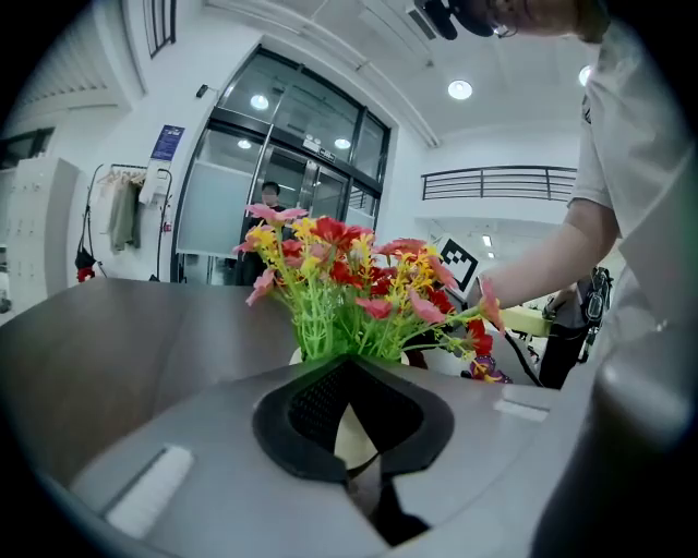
Operator: Quick one: the spot at <398, 230> or the spot at <208, 257>, which is farther out from the camera?
Robot: spot at <398, 230>
Operator: The spot at <358, 160> is less than 4.2 metres from camera, true? Return a boolean.
Robot: true
Operator: Give the depth of the spot at <467, 168> relative to the camera. I need it in meters.
Robot: 3.04
Operator: What's the range from the camera to the spot at <212, 171>, in meters?
Robot: 1.60
Operator: For this image, is the spot at <387, 176> less than 6 metres away from the camera? Return a boolean.
Robot: true
Operator: Let me know whether the spot at <363, 215> is farther from the camera than 2 metres. Return a boolean.
Robot: true
Operator: Please estimate how far the spot at <363, 215> lies from the spot at <358, 160>. I need it in meters.
Robot: 1.19
Operator: Report the point-to-point distance between the spot at <208, 257> and the spot at <467, 168>. I need it in meters.
Robot: 5.44
